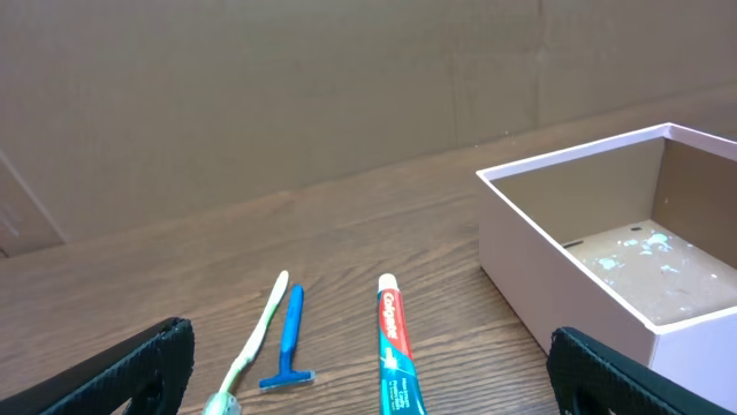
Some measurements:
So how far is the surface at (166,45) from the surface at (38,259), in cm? 39.2 cm
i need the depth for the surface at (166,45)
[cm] 48.9 cm
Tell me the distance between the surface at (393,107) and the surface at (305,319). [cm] 36.0 cm
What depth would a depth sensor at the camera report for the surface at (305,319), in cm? 35.0 cm
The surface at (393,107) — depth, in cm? 57.9 cm
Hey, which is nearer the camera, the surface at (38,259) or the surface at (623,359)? The surface at (623,359)
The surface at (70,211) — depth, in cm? 57.5 cm
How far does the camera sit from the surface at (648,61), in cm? 61.2 cm
